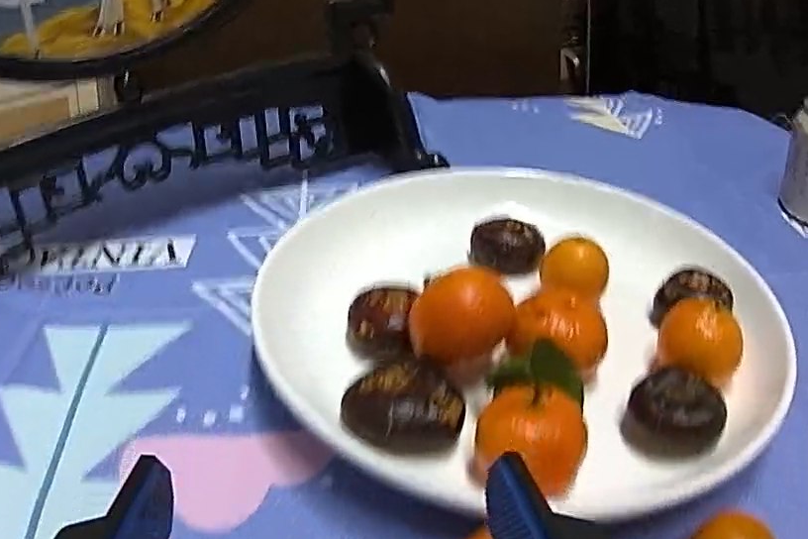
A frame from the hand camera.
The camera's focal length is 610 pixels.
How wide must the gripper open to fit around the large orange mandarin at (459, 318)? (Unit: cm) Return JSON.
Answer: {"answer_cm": 4.2}
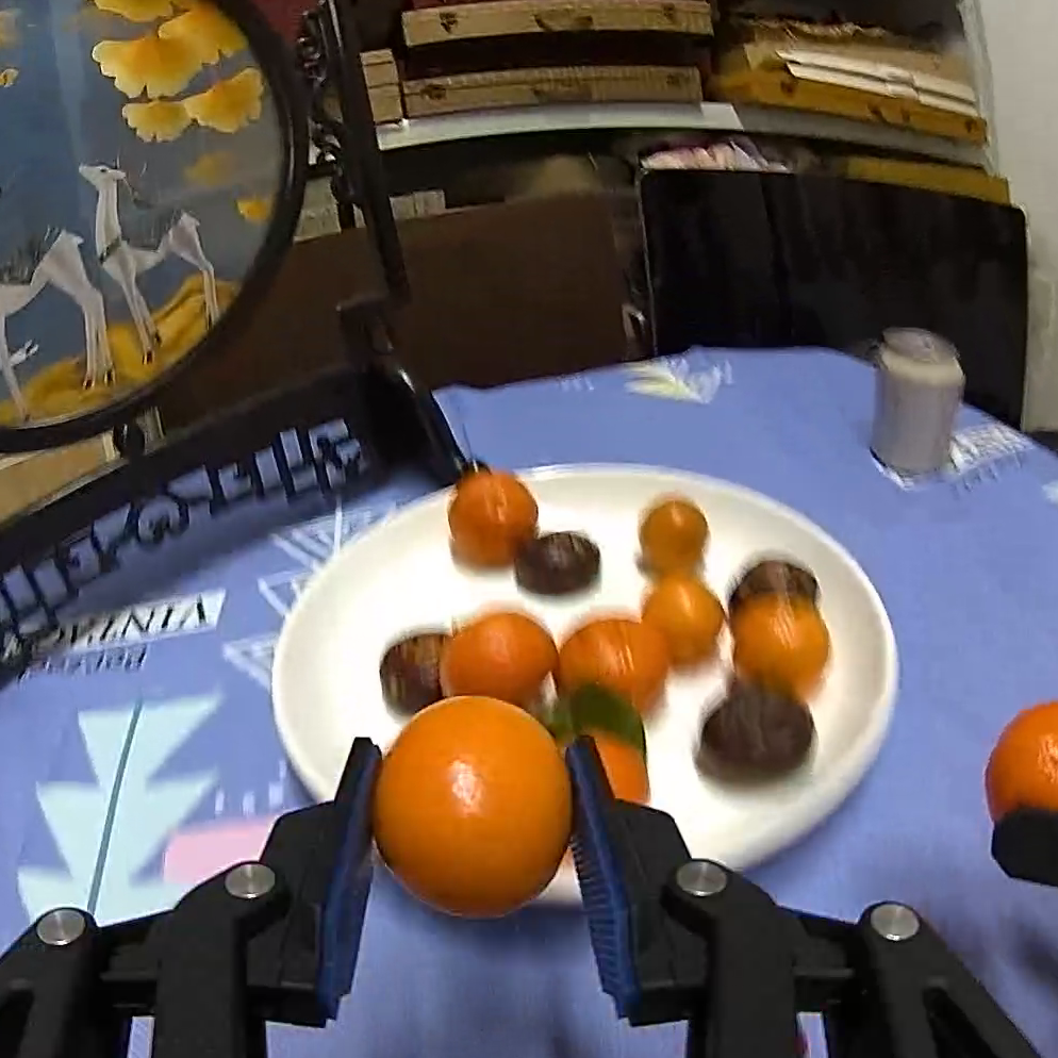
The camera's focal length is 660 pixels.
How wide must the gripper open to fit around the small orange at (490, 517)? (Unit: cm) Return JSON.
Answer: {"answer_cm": 4.5}
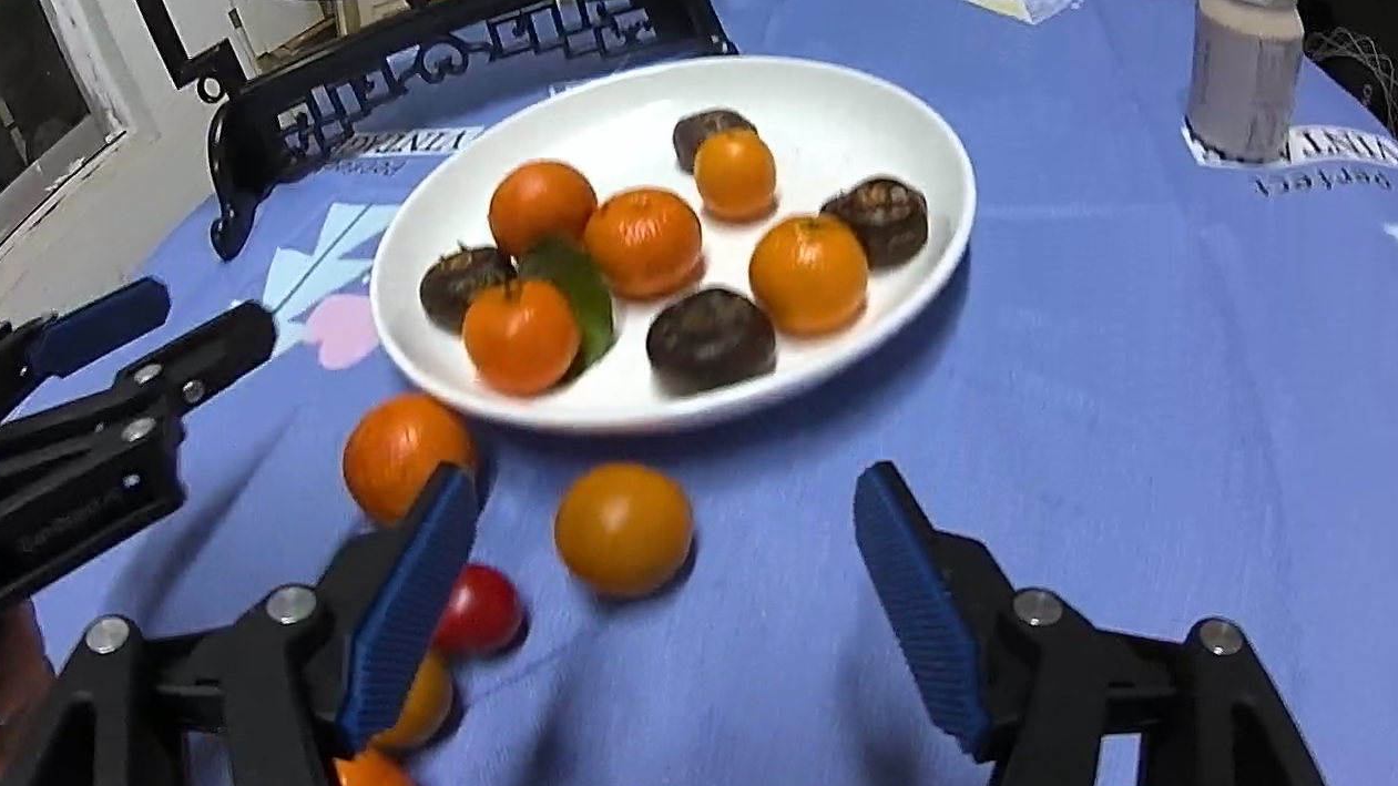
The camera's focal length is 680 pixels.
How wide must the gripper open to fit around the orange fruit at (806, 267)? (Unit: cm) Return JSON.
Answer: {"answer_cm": 4.0}
